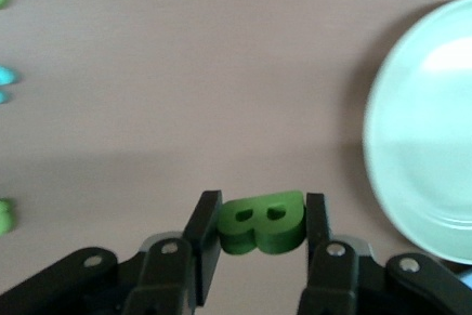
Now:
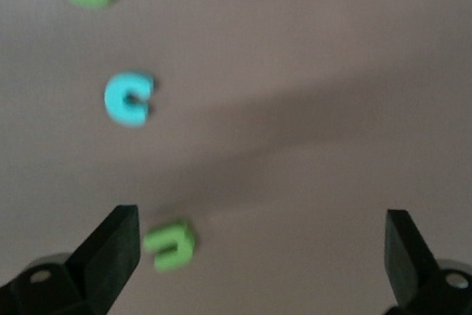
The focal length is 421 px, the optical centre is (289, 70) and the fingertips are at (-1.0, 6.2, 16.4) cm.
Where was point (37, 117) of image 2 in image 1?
out of view
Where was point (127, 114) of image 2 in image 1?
out of view
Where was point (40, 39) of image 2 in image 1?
out of view
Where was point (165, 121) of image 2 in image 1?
[14, 108]
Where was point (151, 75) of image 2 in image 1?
[12, 70]
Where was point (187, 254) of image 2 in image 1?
out of view
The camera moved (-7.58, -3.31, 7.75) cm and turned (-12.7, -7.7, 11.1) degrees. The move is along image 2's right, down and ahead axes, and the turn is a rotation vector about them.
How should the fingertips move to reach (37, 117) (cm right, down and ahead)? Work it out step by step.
Match in image 1: out of view, so can't triangulate
Depth ≈ 21.5 cm
Right of the camera = (x - centre x) × depth / focal length = (37 - 289) × 21.5 / 421 = -12.9 cm
Down from the camera = (y - centre y) × depth / focal length = (117 - 70) × 21.5 / 421 = 2.4 cm
Offset = (right, down, depth) - fingertips = (-12.9, 2.4, 21.5) - (-1.0, 6.2, 16.4) = (-11.9, -3.8, 5.1) cm
Between the fingers? no
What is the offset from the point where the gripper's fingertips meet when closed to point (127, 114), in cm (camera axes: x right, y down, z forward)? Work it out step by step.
Match in image 1: out of view, so can't triangulate
Depth ≈ 21.2 cm
Right of the camera = (x - centre x) × depth / focal length = (127 - 289) × 21.2 / 421 = -8.2 cm
Down from the camera = (y - centre y) × depth / focal length = (114 - 70) × 21.2 / 421 = 2.2 cm
Offset = (right, down, depth) - fingertips = (-8.2, 2.2, 21.2) - (-1.0, 6.2, 16.4) = (-7.2, -4.0, 4.8) cm
Between the fingers? no
